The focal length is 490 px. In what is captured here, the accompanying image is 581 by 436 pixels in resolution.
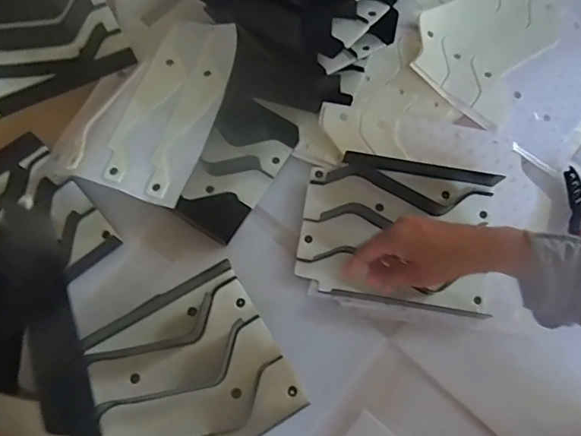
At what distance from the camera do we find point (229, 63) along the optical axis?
2.227ft

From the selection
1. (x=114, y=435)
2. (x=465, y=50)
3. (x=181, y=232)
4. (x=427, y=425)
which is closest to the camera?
(x=114, y=435)

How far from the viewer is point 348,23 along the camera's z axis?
2.054 feet

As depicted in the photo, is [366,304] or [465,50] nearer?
[366,304]

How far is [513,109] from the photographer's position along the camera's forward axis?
731 millimetres

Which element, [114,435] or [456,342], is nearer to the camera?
[114,435]

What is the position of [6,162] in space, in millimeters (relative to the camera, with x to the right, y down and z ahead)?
(-374, -73, 663)

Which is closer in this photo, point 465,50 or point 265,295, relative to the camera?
point 265,295

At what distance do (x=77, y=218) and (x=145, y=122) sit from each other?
15.4 cm

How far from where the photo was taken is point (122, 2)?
0.796 metres

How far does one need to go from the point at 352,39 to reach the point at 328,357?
408 mm

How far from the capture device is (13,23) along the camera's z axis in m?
0.733

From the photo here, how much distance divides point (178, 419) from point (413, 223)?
333mm

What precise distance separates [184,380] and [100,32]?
1.705 ft

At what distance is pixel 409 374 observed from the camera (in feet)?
2.080

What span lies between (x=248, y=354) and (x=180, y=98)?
0.352m

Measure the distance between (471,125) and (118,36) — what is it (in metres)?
0.547

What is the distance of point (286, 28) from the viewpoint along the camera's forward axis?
622 mm

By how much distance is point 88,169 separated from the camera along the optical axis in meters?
0.629

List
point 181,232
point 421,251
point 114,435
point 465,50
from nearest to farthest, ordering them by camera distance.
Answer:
1. point 421,251
2. point 114,435
3. point 181,232
4. point 465,50

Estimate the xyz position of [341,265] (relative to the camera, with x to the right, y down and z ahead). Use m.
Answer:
(0.067, 0.062, 0.647)

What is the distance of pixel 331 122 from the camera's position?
27.61 inches

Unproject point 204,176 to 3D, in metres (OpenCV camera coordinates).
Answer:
(-0.119, -0.058, 0.693)
